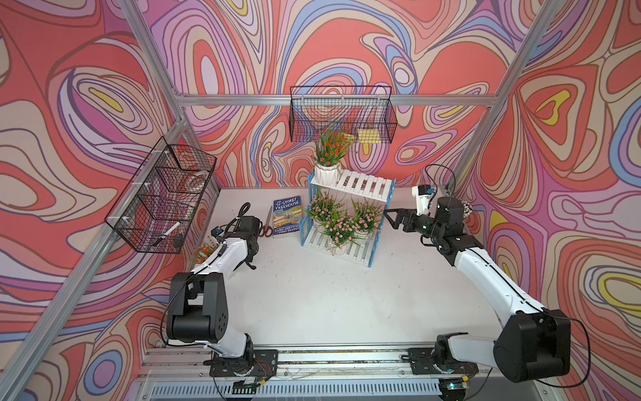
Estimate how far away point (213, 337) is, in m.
0.444
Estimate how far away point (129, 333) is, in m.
0.697
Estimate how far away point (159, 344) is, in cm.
82.2
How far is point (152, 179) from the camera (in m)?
0.749
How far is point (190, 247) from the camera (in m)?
1.037
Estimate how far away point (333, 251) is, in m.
0.929
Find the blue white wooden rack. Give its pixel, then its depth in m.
(344, 220), 0.882 m
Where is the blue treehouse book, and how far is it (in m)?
(287, 220), 1.067 m
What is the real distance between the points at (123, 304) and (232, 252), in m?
0.389
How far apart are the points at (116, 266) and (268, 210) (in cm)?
57.8
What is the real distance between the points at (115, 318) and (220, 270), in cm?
40.9
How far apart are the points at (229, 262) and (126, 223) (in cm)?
33.0
